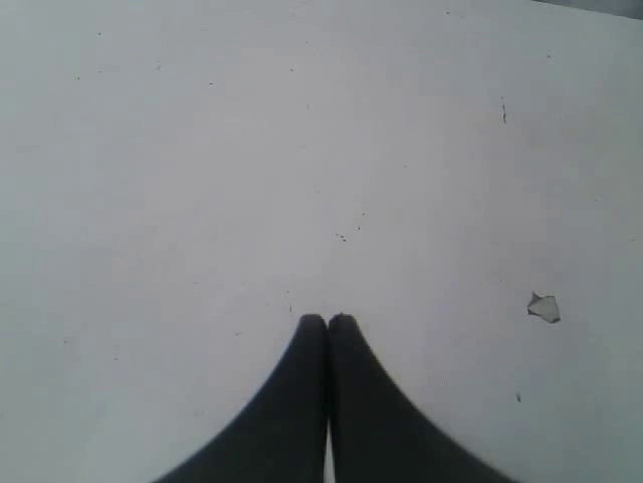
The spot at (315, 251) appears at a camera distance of 33.1 cm.
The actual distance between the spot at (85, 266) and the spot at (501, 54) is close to 43.9 cm.
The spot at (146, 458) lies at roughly 24.1 cm from the camera.
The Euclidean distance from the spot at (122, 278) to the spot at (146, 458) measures 10.7 cm.
